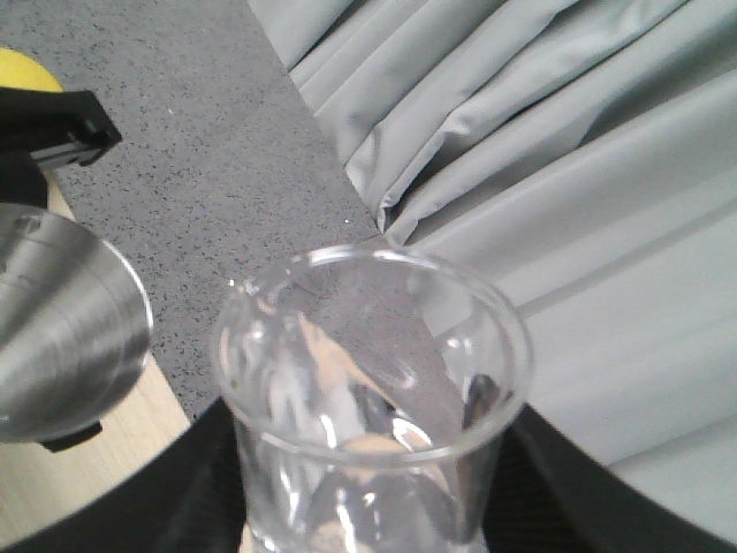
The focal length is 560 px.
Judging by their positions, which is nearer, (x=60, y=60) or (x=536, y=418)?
(x=536, y=418)

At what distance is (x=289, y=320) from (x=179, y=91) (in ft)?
1.40

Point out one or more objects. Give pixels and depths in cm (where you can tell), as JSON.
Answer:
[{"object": "jigger", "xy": [58, 334], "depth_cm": 12.0}, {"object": "clear glass beaker", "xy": [374, 381]}]

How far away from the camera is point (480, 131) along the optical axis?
51.8 centimetres

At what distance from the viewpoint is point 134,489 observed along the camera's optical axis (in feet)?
0.25

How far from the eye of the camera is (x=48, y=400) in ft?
0.39

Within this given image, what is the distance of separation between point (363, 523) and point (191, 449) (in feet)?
0.10

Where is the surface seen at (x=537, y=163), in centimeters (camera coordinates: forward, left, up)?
(51.8, -15.1, 9.3)

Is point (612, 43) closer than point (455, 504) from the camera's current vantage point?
No

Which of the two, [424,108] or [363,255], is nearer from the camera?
[363,255]

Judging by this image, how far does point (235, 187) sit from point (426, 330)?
385 millimetres

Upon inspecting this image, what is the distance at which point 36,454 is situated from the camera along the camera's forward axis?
25.4 centimetres

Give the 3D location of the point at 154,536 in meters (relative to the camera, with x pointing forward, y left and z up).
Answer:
(0.065, 0.025, -0.031)

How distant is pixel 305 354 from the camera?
10.0cm

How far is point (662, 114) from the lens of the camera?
45.7cm

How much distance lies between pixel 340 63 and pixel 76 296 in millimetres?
512

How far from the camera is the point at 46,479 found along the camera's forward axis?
25.2cm

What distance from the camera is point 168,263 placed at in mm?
377
